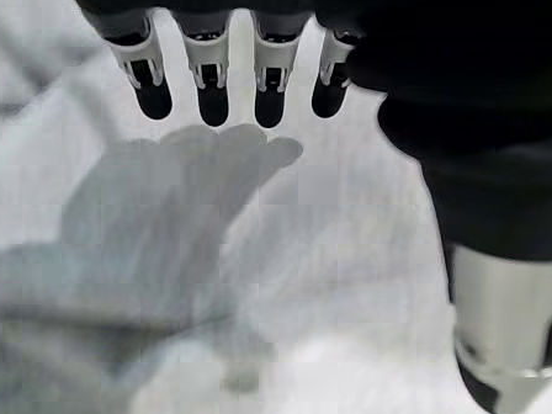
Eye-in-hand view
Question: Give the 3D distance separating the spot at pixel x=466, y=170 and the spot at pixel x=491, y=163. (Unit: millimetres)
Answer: The spot at pixel x=491, y=163 lies at a distance from the spot at pixel x=466, y=170 of about 4 millimetres.

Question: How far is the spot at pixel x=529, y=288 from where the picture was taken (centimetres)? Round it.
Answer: The z-distance from the camera to the spot at pixel x=529, y=288 is 7 centimetres.

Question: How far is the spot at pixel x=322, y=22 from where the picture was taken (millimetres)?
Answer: The camera sees the spot at pixel x=322, y=22 at a depth of 70 millimetres.

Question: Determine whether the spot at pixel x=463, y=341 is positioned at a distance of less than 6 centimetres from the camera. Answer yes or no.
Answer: No

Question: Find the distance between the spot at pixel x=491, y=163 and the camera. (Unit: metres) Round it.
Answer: Measured from the camera, the spot at pixel x=491, y=163 is 0.06 metres away.

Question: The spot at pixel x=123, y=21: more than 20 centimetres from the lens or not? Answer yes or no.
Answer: No

